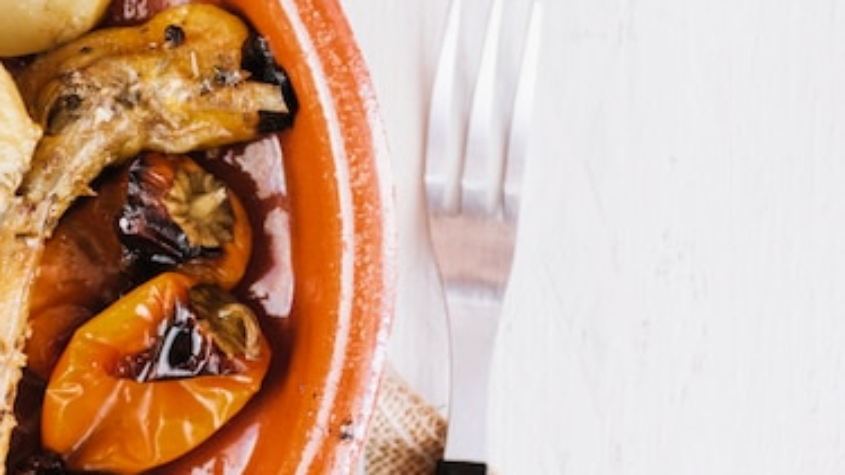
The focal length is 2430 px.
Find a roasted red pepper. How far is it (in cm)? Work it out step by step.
Pixel: (136, 244)
Opposite edges: (32, 311), (228, 185)
Size in the image = sqrt((228 - 32)^2 + (311 - 185)^2) = 233 px
True size ≈ 4.7 cm
Depth = focal length * true size / size in the image = 2430 * 4.7 / 233 = 49.0 cm
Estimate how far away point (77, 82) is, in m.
0.48
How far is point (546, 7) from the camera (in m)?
0.56
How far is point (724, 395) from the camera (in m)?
0.57
